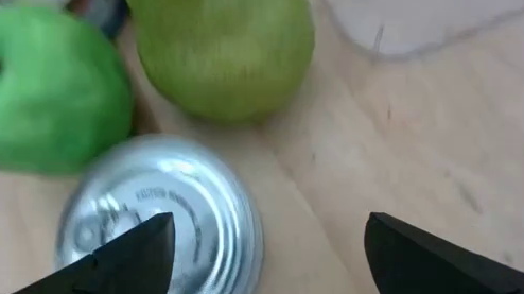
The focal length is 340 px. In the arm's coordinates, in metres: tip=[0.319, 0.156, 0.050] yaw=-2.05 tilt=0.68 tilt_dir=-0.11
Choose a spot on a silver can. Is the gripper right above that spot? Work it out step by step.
Silver can: at (202, 228)
Going straight down, the gripper lands at: (291, 235)
Offset right in the image ≈ -0.030 m
Offset up in the image ≈ 0.001 m
Image right, in the arm's axes = (cos(yaw), sin(yaw)) = (cos(-2.05), sin(-2.05)) = (-0.461, -0.887)
Image up, in the arm's axes = (-sin(yaw), cos(yaw)) = (0.887, -0.461)
Move = offset right * image right + offset up * image up = -0.030 * (-0.461, -0.887) + 0.001 * (0.887, -0.461) = (0.015, 0.026) m
Goal = tip + move = (0.319, 0.156) + (0.015, 0.026) = (0.334, 0.182) m
Distance to move = sqrt(0.015^2 + 0.026^2) = 0.030 m
Lined up (within 0.02 m)? 0.030 >= 0.02, so no
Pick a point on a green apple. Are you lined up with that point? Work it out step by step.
Green apple: at (33, 91)
Going straight down, the gripper lands at: (291, 235)
Offset right in the image ≈ -0.092 m
Offset up in the image ≈ 0.053 m
Image right, in the arm's axes = (cos(yaw), sin(yaw)) = (cos(-2.05), sin(-2.05)) = (-0.461, -0.887)
Image up, in the arm's axes = (-sin(yaw), cos(yaw)) = (0.887, -0.461)
Move = offset right * image right + offset up * image up = -0.092 * (-0.461, -0.887) + 0.053 * (0.887, -0.461) = (0.089, 0.057) m
Goal = tip + move = (0.319, 0.156) + (0.089, 0.057) = (0.408, 0.213) m
Distance to move = sqrt(0.089^2 + 0.057^2) = 0.106 m
Lined up (within 0.02 m)? 0.106 >= 0.02, so no
